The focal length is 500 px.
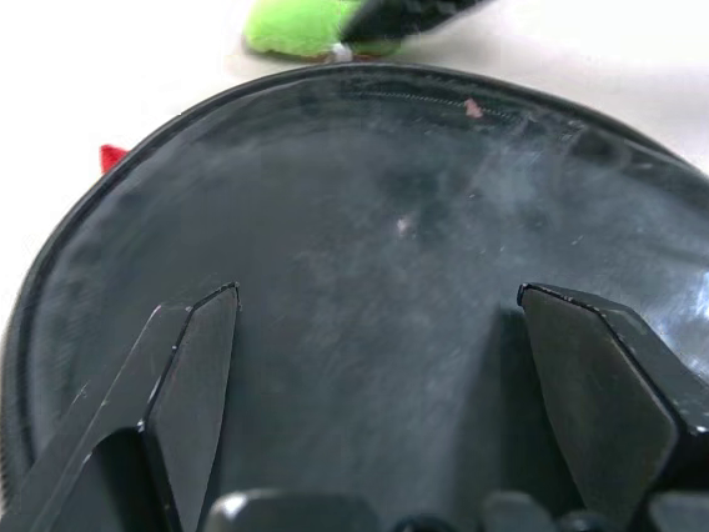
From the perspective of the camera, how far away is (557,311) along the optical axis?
0.089 m

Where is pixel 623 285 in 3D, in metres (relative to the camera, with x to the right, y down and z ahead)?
(0.065, 0.005, 0.120)

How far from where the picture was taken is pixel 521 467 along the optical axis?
0.094 metres

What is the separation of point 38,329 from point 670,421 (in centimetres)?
11.5

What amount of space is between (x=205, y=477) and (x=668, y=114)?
0.198 metres

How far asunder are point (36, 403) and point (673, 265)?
0.146 m

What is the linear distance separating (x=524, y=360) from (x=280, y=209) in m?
0.072

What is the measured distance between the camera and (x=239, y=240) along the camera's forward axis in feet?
0.410

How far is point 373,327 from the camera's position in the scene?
0.110 meters

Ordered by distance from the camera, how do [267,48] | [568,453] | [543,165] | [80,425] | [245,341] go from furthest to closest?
[267,48] → [543,165] → [245,341] → [568,453] → [80,425]

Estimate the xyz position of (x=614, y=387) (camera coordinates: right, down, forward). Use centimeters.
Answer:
(3.7, 1.7, 7.0)

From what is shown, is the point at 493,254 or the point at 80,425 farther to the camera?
the point at 493,254

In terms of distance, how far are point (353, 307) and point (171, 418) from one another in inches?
2.21

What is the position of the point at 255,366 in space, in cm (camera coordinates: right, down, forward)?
(-2.1, 2.1, 10.4)

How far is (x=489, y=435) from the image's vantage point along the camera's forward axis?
9.6cm

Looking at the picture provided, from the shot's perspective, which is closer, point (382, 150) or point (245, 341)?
point (245, 341)

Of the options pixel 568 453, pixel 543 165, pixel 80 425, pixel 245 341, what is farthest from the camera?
pixel 543 165

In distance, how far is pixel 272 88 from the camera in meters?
0.151

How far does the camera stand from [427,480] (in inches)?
3.61

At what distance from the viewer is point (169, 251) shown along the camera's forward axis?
12.2 centimetres

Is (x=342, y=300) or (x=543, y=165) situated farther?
(x=543, y=165)

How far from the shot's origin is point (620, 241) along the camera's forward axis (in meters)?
0.128
